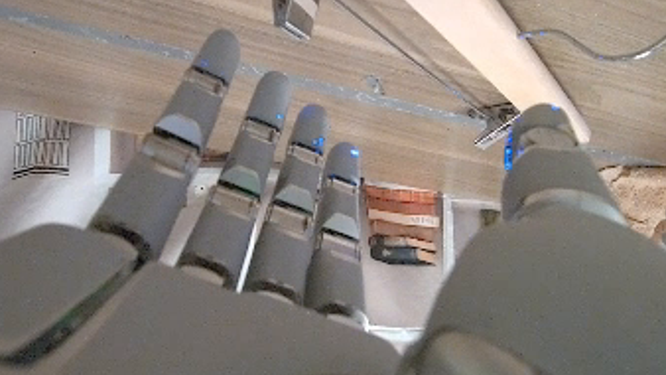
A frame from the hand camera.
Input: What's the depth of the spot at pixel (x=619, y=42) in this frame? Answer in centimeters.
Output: 27.1 centimeters.
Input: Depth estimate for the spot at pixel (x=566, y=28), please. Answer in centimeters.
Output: 26.2 centimeters.
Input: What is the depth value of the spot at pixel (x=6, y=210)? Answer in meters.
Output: 0.505 meters.
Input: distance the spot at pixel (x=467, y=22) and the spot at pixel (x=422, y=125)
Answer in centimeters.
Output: 21.0 centimeters.
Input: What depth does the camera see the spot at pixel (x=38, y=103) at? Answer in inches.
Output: 18.4 inches.
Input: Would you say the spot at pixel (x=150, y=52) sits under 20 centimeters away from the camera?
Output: No.
